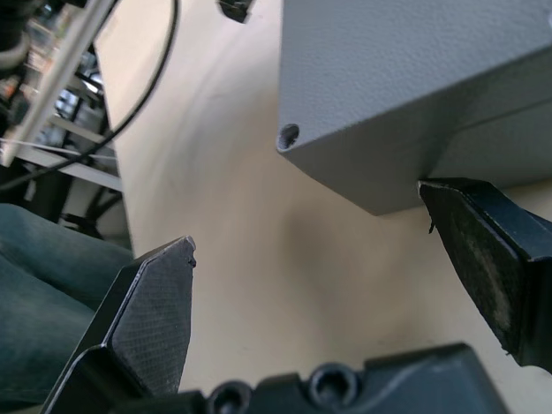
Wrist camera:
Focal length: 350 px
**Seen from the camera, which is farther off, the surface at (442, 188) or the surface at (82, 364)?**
The surface at (442, 188)

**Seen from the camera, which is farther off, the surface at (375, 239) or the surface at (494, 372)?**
The surface at (375, 239)

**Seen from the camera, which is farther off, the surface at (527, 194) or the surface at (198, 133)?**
The surface at (198, 133)

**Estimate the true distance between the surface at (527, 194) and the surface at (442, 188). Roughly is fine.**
36 mm

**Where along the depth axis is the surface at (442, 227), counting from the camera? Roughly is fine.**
89 mm

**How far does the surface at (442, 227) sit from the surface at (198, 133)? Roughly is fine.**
187 mm

